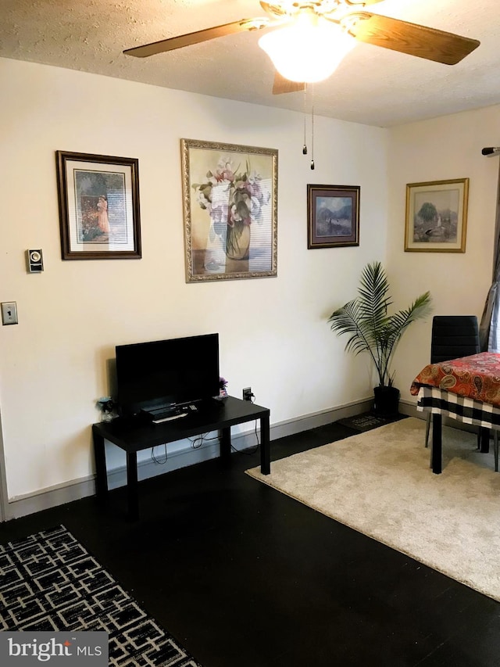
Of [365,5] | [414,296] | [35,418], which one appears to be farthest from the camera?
[414,296]

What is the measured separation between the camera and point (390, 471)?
12.1 feet

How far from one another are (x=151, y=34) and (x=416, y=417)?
375 cm

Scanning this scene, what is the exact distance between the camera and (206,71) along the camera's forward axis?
10.2ft

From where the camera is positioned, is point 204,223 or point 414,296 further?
point 414,296

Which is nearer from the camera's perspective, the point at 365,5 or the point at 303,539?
the point at 365,5

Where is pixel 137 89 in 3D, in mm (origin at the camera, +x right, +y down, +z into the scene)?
(-712, -1538, 3350)

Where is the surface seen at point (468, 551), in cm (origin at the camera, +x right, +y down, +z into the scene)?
(113, 113, 275)

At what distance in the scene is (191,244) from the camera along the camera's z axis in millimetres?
3727

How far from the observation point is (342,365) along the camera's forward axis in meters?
4.87

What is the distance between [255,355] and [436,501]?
5.52 feet

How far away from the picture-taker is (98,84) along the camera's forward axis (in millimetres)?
3201

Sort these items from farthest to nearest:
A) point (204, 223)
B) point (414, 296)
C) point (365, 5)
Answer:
point (414, 296) > point (204, 223) > point (365, 5)

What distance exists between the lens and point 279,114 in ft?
13.4

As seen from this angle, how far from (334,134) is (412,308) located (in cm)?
166

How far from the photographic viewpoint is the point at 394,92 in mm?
3617

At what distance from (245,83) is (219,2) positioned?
1154mm

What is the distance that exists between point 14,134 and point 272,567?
2699mm

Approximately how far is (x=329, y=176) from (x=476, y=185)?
1179 mm

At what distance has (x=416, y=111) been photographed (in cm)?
421

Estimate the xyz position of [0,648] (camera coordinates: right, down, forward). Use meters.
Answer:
(-0.98, 1.23, 2.08)

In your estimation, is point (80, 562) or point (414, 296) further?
point (414, 296)

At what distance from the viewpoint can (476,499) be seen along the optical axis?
3281 mm
